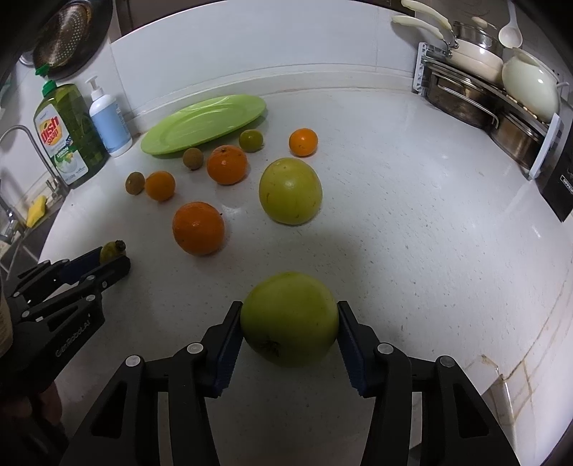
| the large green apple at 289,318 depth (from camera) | 3.4 inches |
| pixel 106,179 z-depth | 10.7 inches |
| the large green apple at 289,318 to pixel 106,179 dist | 15.5 inches |
